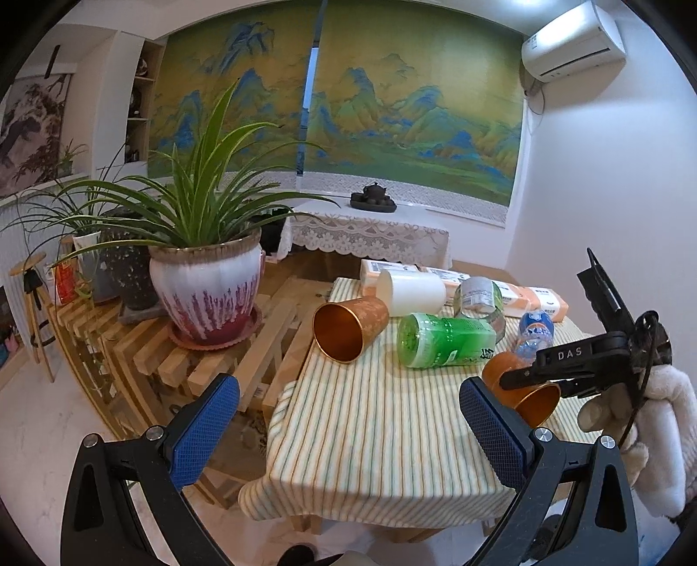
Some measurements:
[request] From where the camera is, is the surface at (173, 128) the more distant one compared to the surface at (307, 511)? (yes/no)
[reply] yes
[request] how far is the surface at (385, 71) from the surface at (345, 107) in real life
(Unit: metres) Number only.
[reply] 0.39
[request] Say the depth of the surface at (345, 107). (Unit: metres) Number only.
[reply] 1.46
[request] Depth reading at the surface at (506, 117) in metres? Number only.
[reply] 1.33
[request] Quick one: depth of the surface at (385, 71) in metres? Number only.
[reply] 1.31
